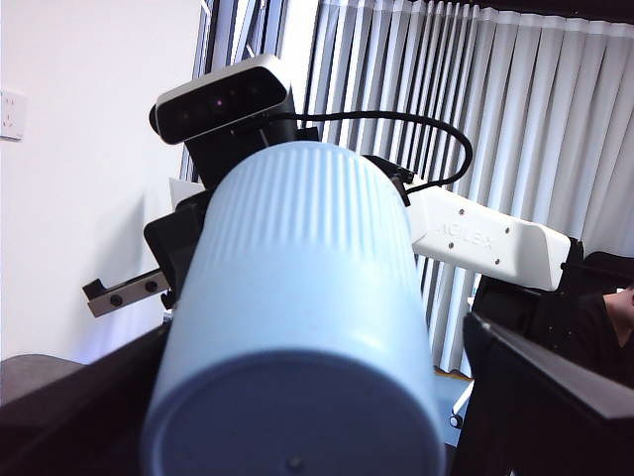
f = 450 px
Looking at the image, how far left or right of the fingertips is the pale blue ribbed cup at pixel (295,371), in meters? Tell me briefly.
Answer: 0.005 m left, approximately.
